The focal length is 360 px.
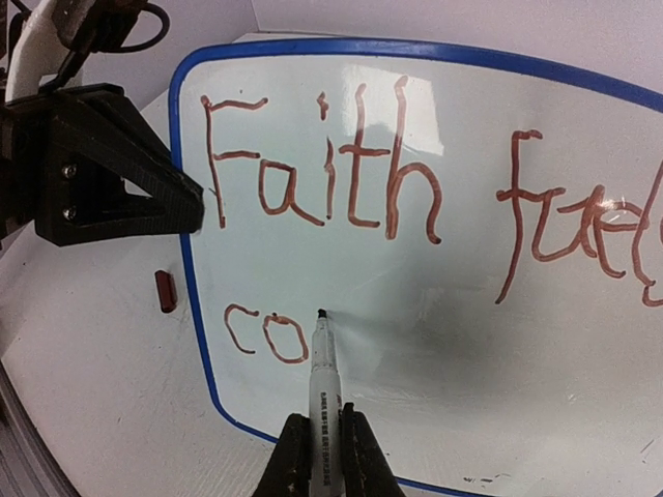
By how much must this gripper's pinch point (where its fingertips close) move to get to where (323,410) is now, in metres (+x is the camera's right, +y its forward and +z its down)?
(-0.002, 0.000, -0.006)

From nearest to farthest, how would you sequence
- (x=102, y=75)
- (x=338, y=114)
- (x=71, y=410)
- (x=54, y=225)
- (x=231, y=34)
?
(x=338, y=114) < (x=54, y=225) < (x=71, y=410) < (x=102, y=75) < (x=231, y=34)

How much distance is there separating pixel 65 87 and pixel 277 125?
0.382 feet

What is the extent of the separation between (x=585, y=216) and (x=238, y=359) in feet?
0.539

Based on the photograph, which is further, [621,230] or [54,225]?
[54,225]

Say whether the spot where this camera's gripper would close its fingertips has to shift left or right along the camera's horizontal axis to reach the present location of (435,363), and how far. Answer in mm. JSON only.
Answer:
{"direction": "right", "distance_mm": 42}

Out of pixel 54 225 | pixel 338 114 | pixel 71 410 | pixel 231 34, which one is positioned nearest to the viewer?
pixel 338 114

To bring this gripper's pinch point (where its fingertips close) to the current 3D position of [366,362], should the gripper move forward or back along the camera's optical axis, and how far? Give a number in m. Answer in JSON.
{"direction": "forward", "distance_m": 0.050}

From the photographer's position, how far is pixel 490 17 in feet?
1.379

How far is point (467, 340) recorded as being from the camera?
122 millimetres

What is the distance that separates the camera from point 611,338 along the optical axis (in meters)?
0.099

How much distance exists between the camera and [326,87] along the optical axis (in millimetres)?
105

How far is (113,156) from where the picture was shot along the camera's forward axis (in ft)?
0.408

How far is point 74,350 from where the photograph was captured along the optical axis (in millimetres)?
282

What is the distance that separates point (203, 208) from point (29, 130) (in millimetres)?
84

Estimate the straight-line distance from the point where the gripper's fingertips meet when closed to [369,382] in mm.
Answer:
57

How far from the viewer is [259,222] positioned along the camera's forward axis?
13.5cm

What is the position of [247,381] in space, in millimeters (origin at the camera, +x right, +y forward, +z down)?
(-41, 179, 71)

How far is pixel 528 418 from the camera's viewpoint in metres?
0.125

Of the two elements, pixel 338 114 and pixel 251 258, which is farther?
pixel 251 258

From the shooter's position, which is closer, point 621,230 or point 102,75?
point 621,230

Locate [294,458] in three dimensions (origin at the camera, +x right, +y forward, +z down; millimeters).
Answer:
(-6, 70, 46)

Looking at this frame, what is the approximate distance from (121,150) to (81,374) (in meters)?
0.255

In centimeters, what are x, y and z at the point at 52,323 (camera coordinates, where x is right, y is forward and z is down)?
(-29.5, 30.6, 8.1)

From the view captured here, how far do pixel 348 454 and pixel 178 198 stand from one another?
113mm

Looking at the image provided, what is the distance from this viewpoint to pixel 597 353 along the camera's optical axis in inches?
4.06

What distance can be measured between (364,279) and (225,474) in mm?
186
